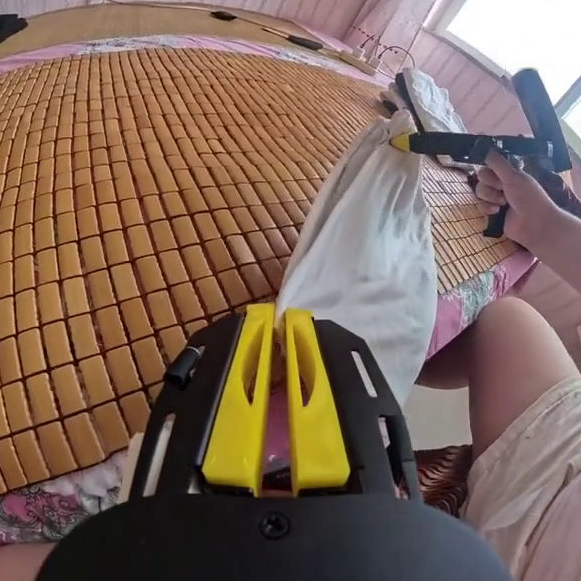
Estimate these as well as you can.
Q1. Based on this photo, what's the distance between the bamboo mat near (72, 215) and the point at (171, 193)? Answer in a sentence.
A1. The vector from the bamboo mat near (72, 215) to the point at (171, 193) has a length of 11.4 cm.

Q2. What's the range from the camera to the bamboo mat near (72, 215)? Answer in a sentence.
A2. In this image, the depth of the bamboo mat near (72, 215) is roughly 23.8 cm.

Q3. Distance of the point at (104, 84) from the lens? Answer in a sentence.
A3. The point at (104, 84) lies at roughly 38.0 cm from the camera.

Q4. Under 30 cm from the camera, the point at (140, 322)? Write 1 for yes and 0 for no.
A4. 1

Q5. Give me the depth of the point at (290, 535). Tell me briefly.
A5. The depth at the point at (290, 535) is 4.1 cm.

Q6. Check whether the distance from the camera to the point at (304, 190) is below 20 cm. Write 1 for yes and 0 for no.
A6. 0

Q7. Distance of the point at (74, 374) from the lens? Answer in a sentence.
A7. The distance between the lens and the point at (74, 374) is 17.7 cm.

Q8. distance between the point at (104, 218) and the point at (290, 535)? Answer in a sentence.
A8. Between the point at (104, 218) and the point at (290, 535), the distance is 31.1 cm.

